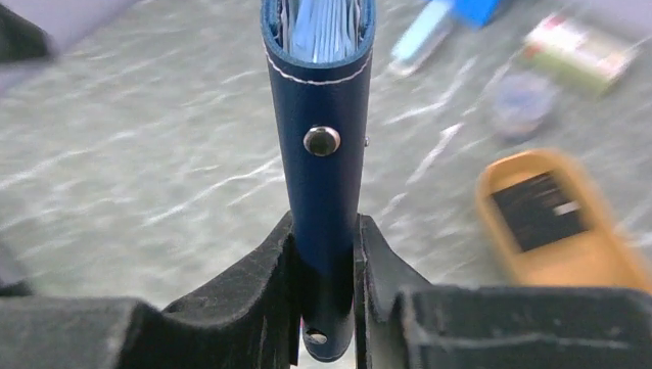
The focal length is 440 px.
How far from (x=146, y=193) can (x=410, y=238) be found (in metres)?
0.299

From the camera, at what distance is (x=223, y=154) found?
20.71 inches

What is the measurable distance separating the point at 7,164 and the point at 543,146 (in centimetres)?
63.6

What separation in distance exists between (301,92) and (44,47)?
15.9cm

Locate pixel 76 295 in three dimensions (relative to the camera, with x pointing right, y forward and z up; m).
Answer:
(-0.252, 0.463, -0.112)

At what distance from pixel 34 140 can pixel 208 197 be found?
254mm

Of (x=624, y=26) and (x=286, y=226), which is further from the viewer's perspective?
(x=624, y=26)

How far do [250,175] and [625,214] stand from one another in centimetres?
40.3

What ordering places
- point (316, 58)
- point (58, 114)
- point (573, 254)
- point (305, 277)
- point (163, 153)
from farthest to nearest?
point (58, 114) → point (163, 153) → point (573, 254) → point (305, 277) → point (316, 58)

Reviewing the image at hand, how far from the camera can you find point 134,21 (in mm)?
658

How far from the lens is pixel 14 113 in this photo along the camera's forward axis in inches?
23.36

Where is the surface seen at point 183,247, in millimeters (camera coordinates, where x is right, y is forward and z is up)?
(-149, 475, -66)

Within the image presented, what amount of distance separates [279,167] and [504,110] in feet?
0.841

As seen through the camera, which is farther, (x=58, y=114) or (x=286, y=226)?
(x=58, y=114)

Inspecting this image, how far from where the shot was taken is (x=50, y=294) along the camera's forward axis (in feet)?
1.530

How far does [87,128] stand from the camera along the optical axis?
567mm

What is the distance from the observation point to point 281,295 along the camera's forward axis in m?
0.091

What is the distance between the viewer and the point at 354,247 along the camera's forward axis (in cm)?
11.5

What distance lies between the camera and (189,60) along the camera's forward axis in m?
0.607

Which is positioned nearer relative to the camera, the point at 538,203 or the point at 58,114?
the point at 538,203

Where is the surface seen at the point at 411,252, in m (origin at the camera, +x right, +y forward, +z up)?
(0.086, 0.445, -0.069)

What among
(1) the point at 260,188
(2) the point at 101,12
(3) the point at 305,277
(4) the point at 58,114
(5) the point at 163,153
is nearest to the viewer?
(3) the point at 305,277

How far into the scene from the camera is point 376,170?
49.5 cm
